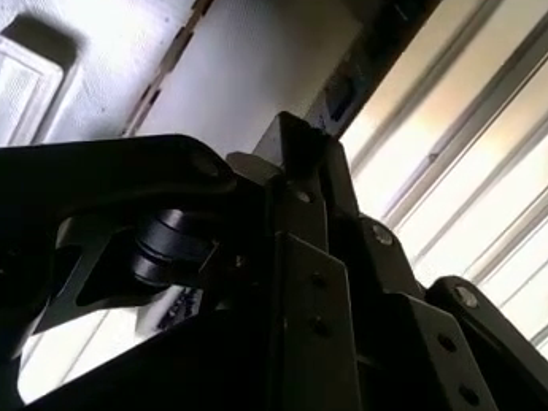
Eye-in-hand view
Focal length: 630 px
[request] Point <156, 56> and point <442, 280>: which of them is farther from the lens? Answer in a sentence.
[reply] Of the pair point <156, 56> and point <442, 280>, the one farther out is point <156, 56>.
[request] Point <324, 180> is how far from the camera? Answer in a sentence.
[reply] The z-distance from the camera to point <324, 180> is 0.13m.
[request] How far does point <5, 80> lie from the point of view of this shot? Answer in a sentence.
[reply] Along the camera's viewing axis, point <5, 80> is 0.15m out.
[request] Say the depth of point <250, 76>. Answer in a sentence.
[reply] Seen from the camera, point <250, 76> lies at a depth of 0.17m.
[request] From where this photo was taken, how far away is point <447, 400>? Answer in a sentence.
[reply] The range from the camera to point <447, 400> is 0.08m.
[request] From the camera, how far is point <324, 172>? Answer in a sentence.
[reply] In this image, the depth of point <324, 172> is roughly 0.13m.
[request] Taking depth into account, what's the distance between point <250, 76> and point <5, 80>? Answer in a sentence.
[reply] Taking depth into account, point <250, 76> and point <5, 80> are 0.06m apart.
